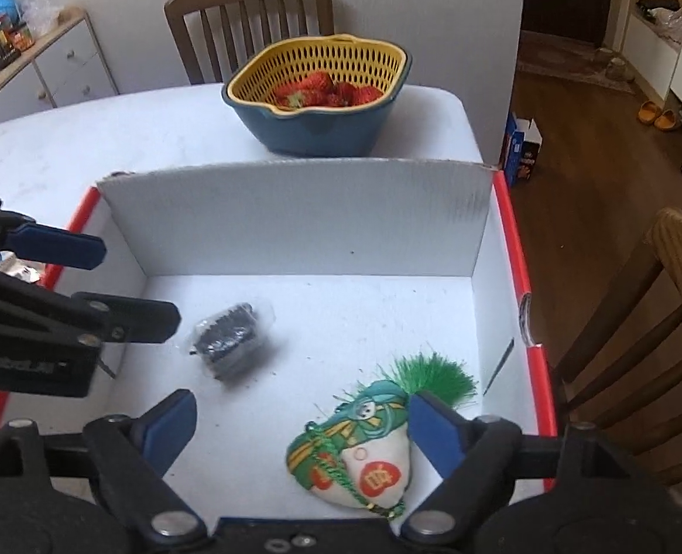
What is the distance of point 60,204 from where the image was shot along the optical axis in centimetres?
44.7

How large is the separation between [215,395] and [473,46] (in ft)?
4.014

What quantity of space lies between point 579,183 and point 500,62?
0.644 meters

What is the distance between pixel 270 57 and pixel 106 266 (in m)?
0.316

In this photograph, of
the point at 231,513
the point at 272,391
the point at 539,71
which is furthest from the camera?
the point at 539,71

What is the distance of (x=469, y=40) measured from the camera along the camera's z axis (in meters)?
1.103

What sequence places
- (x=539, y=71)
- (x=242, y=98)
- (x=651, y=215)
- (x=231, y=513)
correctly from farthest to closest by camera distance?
(x=539, y=71) > (x=651, y=215) > (x=242, y=98) > (x=231, y=513)

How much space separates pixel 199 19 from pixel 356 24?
445 millimetres

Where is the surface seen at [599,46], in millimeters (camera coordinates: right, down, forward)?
(1782, -1569, 2278)

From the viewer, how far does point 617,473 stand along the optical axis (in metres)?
0.069

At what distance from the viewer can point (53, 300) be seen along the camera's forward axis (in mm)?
119

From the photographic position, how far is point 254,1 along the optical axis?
1.013 m

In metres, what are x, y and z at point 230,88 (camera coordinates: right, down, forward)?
(-0.109, -0.193, 0.404)

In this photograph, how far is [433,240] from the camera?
1.015ft

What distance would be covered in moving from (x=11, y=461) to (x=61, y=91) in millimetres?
1326

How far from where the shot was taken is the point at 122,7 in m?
1.031

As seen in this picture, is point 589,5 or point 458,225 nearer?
point 458,225

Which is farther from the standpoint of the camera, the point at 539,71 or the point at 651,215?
the point at 539,71

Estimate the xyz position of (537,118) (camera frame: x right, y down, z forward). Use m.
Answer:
(0.923, -0.740, 1.797)

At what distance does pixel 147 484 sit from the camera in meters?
0.061

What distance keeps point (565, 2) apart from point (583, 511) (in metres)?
3.105

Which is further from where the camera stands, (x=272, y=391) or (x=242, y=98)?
(x=242, y=98)

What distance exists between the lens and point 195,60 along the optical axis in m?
1.104
